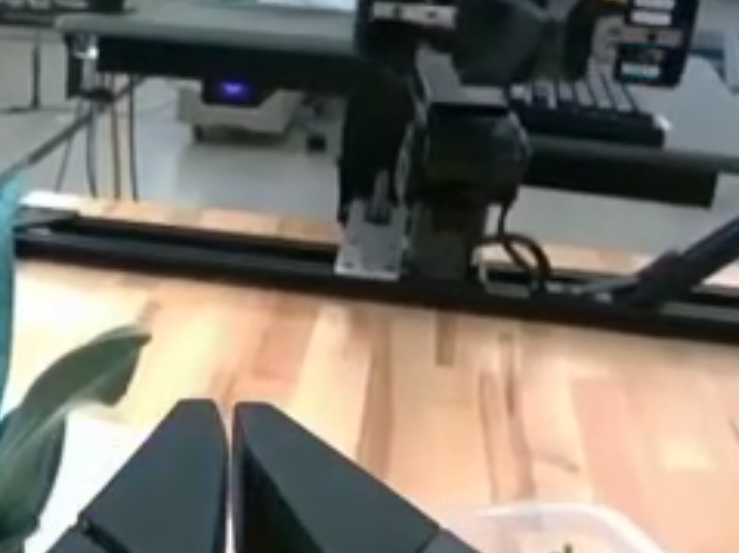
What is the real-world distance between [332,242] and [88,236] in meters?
0.211

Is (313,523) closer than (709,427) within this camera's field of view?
Yes

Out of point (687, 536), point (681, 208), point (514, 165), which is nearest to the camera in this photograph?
point (687, 536)

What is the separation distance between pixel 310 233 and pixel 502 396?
0.269 meters

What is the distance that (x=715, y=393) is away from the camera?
73.3 cm

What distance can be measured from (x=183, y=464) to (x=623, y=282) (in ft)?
2.472

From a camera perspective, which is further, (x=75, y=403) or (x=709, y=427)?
(x=709, y=427)

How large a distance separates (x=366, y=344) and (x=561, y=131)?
445 mm

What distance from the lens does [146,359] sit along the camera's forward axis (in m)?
0.683

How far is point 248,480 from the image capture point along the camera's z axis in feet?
0.287

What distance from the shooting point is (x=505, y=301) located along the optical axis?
0.807 metres

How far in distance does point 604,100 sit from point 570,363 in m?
0.459

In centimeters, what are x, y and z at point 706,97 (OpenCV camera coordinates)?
(37.9, -21.0, 128.4)

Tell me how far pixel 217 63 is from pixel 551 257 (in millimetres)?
462

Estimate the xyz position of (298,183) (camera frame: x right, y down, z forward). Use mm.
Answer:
(-245, -303, 3319)

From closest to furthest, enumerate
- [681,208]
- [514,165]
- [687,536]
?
[687,536] → [514,165] → [681,208]

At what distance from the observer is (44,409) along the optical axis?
9.31 inches

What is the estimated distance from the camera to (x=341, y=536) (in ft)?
0.244

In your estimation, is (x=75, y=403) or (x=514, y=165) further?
(x=514, y=165)

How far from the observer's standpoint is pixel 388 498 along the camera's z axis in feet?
0.269

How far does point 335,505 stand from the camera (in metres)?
0.080

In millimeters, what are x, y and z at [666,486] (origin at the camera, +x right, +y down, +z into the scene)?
(163, 120, 625)

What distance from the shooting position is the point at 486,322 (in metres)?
0.794
